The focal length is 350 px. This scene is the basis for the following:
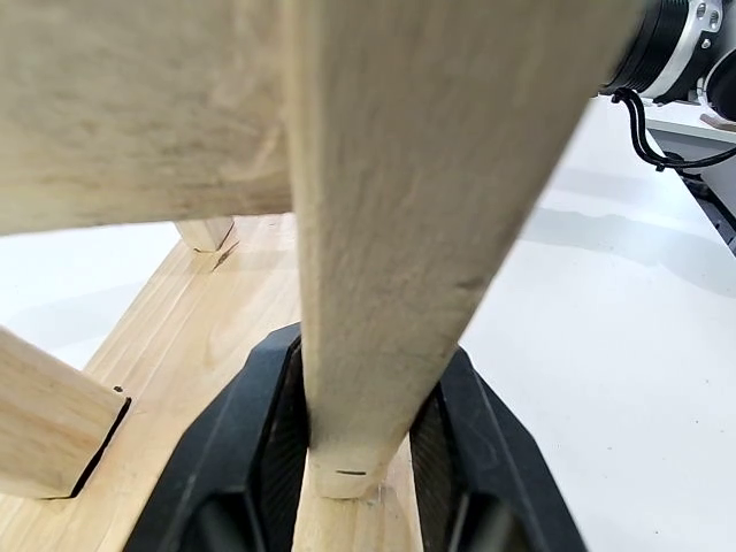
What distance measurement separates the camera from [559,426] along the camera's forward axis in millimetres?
169

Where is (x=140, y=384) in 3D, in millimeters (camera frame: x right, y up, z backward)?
(-110, -40, -170)

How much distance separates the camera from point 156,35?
0.04 m

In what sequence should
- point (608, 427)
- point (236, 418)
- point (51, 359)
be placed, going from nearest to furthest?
point (236, 418) → point (51, 359) → point (608, 427)

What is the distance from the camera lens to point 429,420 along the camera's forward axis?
7.0 centimetres

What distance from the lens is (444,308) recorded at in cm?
5.2

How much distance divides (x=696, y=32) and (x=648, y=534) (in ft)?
1.01

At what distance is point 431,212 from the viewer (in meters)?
0.04

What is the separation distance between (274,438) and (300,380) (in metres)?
0.02

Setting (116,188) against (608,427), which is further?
(608,427)

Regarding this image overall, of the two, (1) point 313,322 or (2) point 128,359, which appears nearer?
(1) point 313,322

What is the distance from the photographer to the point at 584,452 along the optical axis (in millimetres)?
159

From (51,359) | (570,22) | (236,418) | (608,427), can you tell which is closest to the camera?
(570,22)

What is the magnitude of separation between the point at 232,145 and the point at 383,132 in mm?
22

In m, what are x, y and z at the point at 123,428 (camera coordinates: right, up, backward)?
(-0.106, -0.055, -0.152)

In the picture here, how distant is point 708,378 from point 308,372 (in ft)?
0.78

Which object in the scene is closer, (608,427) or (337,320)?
(337,320)

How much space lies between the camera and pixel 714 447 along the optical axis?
6.30 inches

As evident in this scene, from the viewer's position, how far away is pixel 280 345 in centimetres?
7.8

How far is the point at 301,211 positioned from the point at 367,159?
11mm

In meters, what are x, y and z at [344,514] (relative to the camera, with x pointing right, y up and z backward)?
(-0.008, -0.076, -0.125)

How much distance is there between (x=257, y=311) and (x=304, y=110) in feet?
0.60

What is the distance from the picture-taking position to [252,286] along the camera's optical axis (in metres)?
0.22
